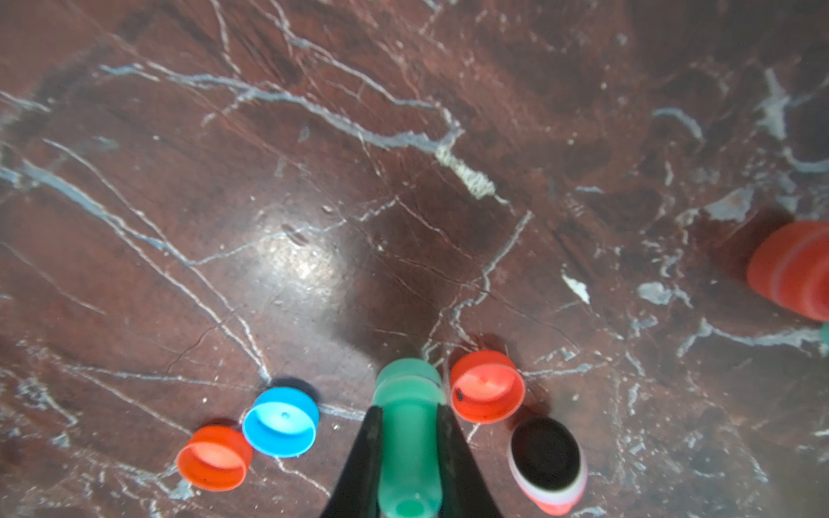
Q: Suppose the teal-green cylindrical plastic stamp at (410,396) and the blue cap at (280,421) swapped spots. In the image, which side of the blue cap at (280,421) would the teal-green cylindrical plastic stamp then be on: right or left?
[1] right [2] left
A: [2] left
Q: If the image were spun a whole turn in its own plane, would the red cap at (485,380) lie to the right or left of the blue cap at (280,421)?
[1] right [2] left
A: [1] right
